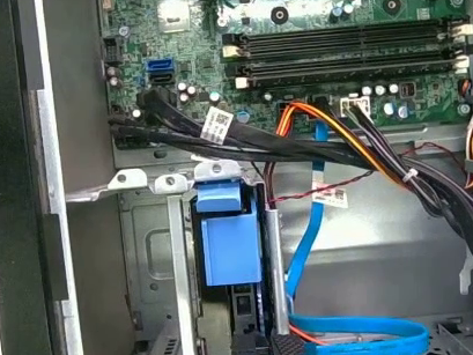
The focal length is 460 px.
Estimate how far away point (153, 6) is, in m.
0.307
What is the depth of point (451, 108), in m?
0.309
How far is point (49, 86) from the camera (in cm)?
16.3
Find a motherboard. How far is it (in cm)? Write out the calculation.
Position in the image: (245, 6)
Edge pixels: (101, 13), (465, 13)
Apparent size = 465 - 101 = 364 px
Actual size: about 24.4 cm
Distance = focal length * actual size / apparent size = 460 * 24.4 / 364 = 30.8 cm
